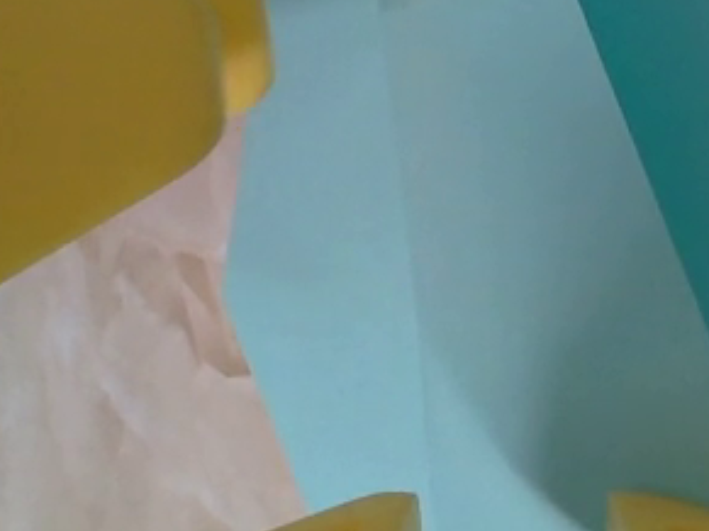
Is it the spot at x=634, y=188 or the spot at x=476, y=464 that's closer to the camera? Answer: the spot at x=634, y=188
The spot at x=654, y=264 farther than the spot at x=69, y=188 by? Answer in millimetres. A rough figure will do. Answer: ~32 mm
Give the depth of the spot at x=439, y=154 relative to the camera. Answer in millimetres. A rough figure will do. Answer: ~134 mm
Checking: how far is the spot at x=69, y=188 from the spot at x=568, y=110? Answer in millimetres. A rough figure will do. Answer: ~63 mm
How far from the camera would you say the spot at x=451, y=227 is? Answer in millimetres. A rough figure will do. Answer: ~134 mm
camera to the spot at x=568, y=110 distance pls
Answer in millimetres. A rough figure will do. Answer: ~117 mm
